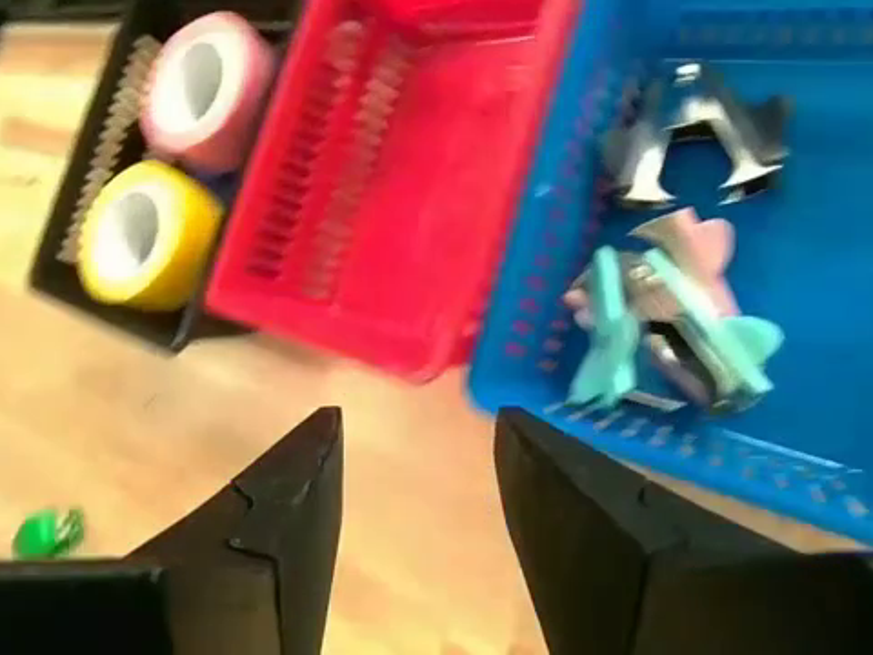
Prompt: If the pink tape roll at pixel <204, 79> were packed so it is in the same image column as the silver stapler remover at pixel <688, 117>, would that mean pushing it right?
Response: yes

Prompt: Hand placement for shoving the yellow tape roll at pixel <148, 228> toward the gripper: right or left side of it, from the camera's view?
Response: left

Prompt: In which direction, left or right, would the pink tape roll at pixel <204, 79> travel across the frame if it were taken away from the middle?
Response: left

Prompt: To wedge a folded napkin into the gap between the silver stapler remover at pixel <688, 117> and the yellow tape roll at pixel <148, 228>, which side of the yellow tape roll at pixel <148, 228> should it go against, from the camera's view: left or right?
Response: right

Prompt: For someone standing behind the camera and looking the same way, is the blue basket at pixel <850, 275> to their left or right?
Response: right

